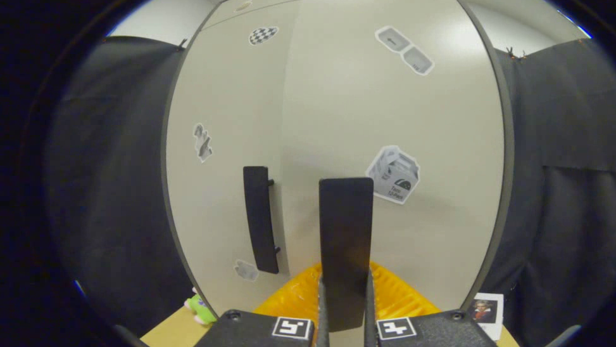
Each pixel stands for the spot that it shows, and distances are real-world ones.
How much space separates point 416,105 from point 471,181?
101 millimetres

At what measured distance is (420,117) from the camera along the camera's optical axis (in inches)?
6.04

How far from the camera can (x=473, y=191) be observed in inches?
6.03

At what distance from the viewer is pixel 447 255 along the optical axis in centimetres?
16.5

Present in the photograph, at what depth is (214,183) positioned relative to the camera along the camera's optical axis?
0.231 m

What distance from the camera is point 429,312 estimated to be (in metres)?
0.059

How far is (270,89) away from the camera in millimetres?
198

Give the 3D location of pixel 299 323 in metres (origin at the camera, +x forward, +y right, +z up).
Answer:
(0.059, -0.007, -0.065)

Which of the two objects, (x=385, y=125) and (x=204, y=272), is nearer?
(x=385, y=125)

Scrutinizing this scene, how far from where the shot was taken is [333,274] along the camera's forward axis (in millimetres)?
108

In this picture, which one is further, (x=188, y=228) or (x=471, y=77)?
(x=188, y=228)

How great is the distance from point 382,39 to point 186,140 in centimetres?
26.6

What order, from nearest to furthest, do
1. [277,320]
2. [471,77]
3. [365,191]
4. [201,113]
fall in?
[277,320] → [365,191] → [471,77] → [201,113]

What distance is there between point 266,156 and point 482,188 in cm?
23.0

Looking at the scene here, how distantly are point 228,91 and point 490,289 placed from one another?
1.398m

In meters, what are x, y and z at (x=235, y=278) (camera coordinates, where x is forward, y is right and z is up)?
(0.256, -0.118, -0.173)

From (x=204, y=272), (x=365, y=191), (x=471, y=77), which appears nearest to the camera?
(x=365, y=191)

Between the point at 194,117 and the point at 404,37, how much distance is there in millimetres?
264

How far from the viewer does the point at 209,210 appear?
0.793ft

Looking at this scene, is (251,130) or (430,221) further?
(251,130)

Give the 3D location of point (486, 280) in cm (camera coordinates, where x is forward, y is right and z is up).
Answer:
(60.0, 89.6, -63.2)

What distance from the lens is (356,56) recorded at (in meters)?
0.153

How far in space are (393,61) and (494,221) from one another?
0.228m
